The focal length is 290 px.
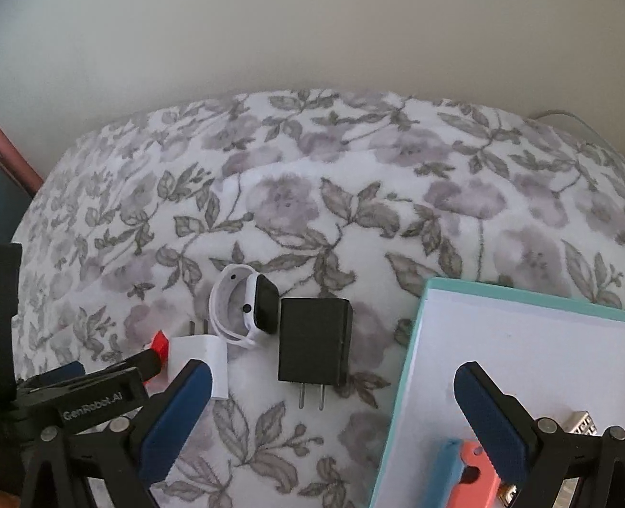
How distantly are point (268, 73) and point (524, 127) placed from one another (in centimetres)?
34.6

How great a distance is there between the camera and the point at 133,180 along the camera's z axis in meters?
0.35

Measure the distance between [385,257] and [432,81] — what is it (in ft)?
0.86

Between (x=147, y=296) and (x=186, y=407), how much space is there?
19.5 centimetres

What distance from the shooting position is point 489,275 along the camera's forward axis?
0.19 metres

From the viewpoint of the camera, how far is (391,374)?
17.1cm

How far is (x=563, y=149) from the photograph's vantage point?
0.23m

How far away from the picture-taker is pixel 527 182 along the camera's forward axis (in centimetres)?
21.6

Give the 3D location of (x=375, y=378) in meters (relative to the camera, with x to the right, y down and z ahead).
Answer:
(0.040, 0.079, 0.172)

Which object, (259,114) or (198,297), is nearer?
(198,297)

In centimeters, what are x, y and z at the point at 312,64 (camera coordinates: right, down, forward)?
(-0.4, -25.8, 34.1)

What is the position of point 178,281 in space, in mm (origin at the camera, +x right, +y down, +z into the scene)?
(-118, 22, 240)

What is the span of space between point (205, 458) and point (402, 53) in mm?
454

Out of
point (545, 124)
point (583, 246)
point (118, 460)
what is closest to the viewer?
point (118, 460)

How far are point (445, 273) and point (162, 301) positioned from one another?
0.766 feet

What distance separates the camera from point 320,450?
156 mm

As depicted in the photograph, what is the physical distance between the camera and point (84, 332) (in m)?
0.24

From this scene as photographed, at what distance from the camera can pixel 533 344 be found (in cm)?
15.2

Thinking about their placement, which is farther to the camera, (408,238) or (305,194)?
(305,194)

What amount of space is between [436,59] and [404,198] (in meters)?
0.21

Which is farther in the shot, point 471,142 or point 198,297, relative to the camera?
point 471,142

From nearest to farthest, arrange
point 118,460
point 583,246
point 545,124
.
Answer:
1. point 118,460
2. point 583,246
3. point 545,124

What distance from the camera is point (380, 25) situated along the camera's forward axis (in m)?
0.27
